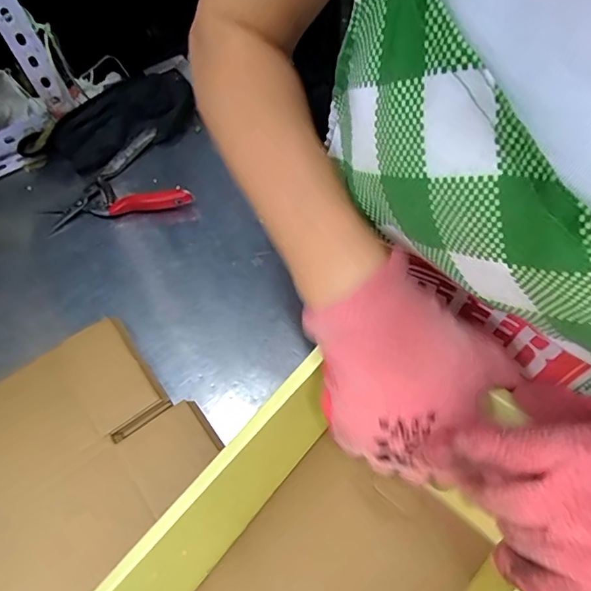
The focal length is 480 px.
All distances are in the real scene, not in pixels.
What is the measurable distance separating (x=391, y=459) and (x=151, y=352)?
0.268 m

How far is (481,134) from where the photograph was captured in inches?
6.13

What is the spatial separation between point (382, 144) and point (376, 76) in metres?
0.025

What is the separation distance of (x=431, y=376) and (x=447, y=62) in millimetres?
123

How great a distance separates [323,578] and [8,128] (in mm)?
608

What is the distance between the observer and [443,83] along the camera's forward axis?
0.522 feet

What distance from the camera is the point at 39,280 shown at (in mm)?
496

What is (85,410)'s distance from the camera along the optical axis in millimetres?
382

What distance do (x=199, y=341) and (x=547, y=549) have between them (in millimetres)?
321

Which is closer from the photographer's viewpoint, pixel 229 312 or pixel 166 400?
pixel 166 400

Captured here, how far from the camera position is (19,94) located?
1.961 ft

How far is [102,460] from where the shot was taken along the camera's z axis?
368 millimetres

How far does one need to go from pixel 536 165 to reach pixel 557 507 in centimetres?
12.3

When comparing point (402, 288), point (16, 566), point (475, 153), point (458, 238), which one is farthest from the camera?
point (16, 566)

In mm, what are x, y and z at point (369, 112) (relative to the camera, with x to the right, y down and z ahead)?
(29, -72, 196)

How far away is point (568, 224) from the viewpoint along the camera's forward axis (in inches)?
5.56

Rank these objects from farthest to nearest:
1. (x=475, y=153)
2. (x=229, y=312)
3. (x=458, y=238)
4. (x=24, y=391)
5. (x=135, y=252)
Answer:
(x=135, y=252)
(x=229, y=312)
(x=24, y=391)
(x=458, y=238)
(x=475, y=153)

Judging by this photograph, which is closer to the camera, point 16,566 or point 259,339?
point 16,566

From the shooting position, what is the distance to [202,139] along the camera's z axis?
560 millimetres

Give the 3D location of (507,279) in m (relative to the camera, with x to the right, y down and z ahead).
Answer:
(0.076, -0.005, 0.177)

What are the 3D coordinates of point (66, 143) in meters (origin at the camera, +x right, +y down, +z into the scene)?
(-0.280, -0.184, 0.580)

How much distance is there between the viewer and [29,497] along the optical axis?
35.3cm
